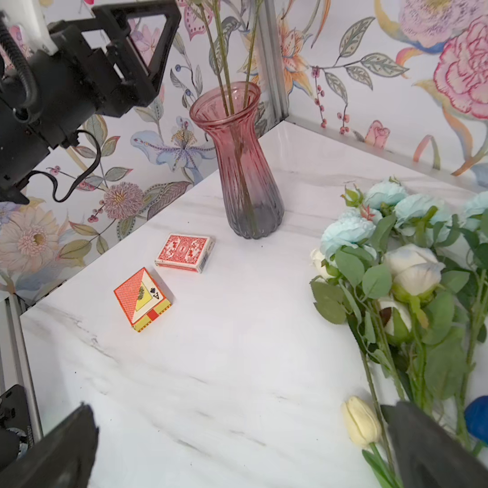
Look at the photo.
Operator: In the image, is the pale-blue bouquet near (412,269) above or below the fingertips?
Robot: Above.
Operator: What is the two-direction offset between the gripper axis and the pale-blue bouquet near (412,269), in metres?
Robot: 0.193 metres right; 0.076 metres down.
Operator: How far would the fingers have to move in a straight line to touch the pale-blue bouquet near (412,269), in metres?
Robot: 0.316 metres.
